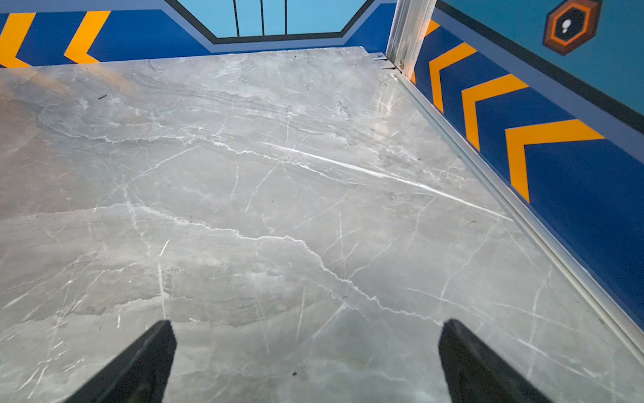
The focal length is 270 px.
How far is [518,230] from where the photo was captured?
23.4 centimetres

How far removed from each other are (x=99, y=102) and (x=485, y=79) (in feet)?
1.502

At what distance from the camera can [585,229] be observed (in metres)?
0.273

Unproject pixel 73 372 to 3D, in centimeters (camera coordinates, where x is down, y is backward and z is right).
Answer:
(8.6, -14.5, -13.4)

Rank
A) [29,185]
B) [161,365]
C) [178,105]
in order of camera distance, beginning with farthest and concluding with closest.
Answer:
1. [178,105]
2. [29,185]
3. [161,365]

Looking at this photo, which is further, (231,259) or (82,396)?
(231,259)

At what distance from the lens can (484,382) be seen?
7.8 centimetres

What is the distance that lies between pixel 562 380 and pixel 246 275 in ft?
0.640

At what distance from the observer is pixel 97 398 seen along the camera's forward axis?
6.4 cm

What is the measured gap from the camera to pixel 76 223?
0.642 feet

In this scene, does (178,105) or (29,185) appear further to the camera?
(178,105)

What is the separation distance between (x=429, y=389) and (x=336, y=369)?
5.2 cm

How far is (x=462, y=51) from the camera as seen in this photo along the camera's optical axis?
1.185 ft

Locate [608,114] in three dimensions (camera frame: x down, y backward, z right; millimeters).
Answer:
(-69, -237, 240)

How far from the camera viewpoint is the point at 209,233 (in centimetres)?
20.2

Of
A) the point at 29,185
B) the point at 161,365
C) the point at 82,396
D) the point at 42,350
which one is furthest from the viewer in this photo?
the point at 29,185

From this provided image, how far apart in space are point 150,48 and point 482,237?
0.456m

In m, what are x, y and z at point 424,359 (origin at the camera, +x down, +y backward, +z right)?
(0.085, -0.169, 0.059)

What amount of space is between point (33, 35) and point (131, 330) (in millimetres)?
400

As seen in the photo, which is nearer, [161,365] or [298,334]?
[161,365]

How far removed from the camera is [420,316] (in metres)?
0.184

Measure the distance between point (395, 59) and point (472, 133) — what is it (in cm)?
17.8

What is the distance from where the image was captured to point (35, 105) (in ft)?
0.890
